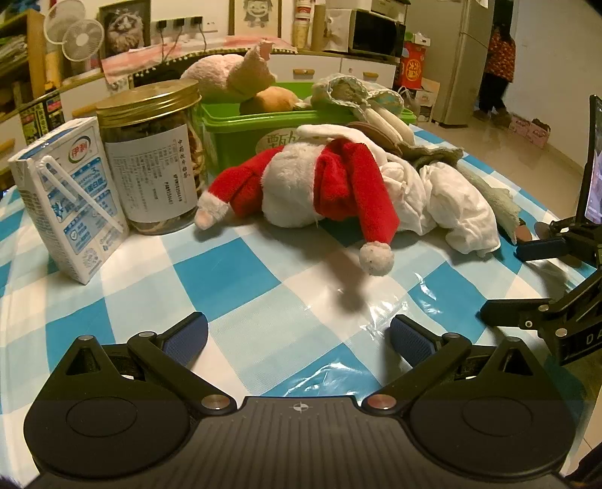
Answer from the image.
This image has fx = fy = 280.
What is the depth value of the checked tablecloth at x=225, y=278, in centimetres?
approx. 17.7 centimetres
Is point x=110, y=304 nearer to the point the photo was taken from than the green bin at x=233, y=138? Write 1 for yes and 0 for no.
1
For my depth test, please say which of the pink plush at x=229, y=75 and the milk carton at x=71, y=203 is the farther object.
the pink plush
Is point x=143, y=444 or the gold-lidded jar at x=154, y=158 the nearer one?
point x=143, y=444
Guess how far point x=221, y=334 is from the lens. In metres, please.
approx. 0.147 metres
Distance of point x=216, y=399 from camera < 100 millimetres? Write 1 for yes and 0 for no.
1
